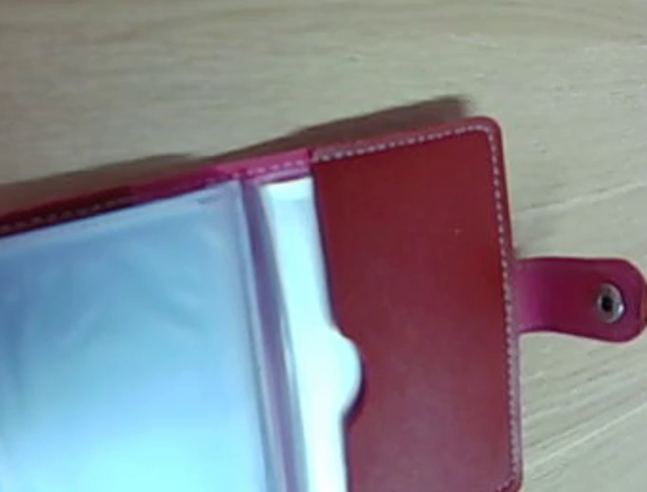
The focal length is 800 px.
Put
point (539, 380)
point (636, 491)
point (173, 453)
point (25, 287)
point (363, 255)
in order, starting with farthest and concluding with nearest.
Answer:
point (636, 491) > point (539, 380) > point (363, 255) > point (173, 453) > point (25, 287)

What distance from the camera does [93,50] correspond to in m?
0.145

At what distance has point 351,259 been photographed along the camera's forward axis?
0.175 metres

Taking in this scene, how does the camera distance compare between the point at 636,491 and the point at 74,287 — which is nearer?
the point at 74,287

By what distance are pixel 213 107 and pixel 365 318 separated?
5.7 cm

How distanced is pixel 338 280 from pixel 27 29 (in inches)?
3.26

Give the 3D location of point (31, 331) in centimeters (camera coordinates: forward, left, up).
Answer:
(13.2, 5.0, -1.5)

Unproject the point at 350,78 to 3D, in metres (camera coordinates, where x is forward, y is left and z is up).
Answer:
(0.182, -0.007, 0.038)

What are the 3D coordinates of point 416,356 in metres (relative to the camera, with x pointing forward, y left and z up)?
(0.188, -0.023, -0.026)

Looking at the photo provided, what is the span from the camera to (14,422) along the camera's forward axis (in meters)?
0.131

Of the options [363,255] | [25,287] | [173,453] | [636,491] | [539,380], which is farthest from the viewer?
[636,491]

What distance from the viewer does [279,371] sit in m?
0.167

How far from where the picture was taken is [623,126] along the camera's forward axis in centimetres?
25.5

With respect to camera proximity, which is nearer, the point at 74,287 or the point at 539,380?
the point at 74,287

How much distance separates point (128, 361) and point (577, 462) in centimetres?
17.7

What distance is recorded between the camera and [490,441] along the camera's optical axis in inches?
8.17

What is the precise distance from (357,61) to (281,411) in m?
0.080

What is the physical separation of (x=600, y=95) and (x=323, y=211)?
4.92 inches

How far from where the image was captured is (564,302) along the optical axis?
0.204 metres

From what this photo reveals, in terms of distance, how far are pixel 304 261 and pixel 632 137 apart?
0.150 meters

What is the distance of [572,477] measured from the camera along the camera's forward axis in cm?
25.7

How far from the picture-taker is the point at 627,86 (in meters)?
0.255

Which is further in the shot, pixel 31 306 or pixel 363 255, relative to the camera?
pixel 363 255
